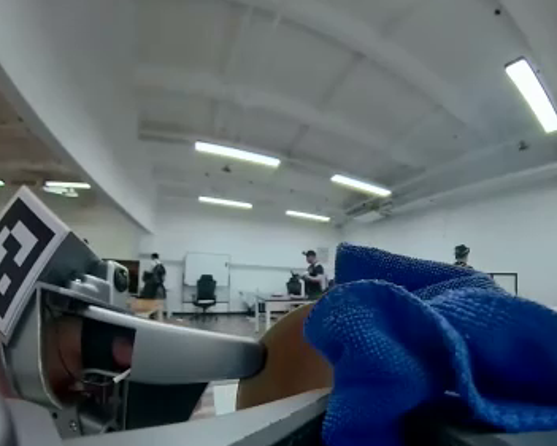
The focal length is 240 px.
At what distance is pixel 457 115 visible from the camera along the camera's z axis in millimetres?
2752

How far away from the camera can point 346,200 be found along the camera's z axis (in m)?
6.07

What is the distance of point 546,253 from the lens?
186.6cm

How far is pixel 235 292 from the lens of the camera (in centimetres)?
636.0

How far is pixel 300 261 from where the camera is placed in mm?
6376

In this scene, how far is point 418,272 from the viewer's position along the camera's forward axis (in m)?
0.09

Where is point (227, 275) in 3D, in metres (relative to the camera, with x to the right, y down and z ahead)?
(-1.354, 1.322, 6.491)

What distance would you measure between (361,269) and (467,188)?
14.039 feet

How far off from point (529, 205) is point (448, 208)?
5.213 ft

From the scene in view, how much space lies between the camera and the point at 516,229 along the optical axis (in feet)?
7.88

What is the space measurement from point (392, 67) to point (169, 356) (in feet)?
11.02

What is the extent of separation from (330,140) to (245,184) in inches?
108.29

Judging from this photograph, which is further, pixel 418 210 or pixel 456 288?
pixel 418 210

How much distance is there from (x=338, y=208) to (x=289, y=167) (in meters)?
1.87

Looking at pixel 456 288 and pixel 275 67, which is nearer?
pixel 456 288

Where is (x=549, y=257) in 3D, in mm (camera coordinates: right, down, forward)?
(3462, 301, 1807)

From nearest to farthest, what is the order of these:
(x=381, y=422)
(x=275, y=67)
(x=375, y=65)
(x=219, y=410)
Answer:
(x=381, y=422) → (x=219, y=410) → (x=375, y=65) → (x=275, y=67)

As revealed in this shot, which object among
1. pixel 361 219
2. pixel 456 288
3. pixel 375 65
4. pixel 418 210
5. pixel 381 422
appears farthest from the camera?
pixel 361 219

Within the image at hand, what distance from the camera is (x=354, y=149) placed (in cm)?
425.9

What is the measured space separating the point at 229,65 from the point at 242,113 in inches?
34.98

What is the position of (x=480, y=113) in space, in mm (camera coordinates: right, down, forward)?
(2637, -1736, 2542)

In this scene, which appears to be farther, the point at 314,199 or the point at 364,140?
the point at 314,199

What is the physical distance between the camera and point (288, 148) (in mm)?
4634
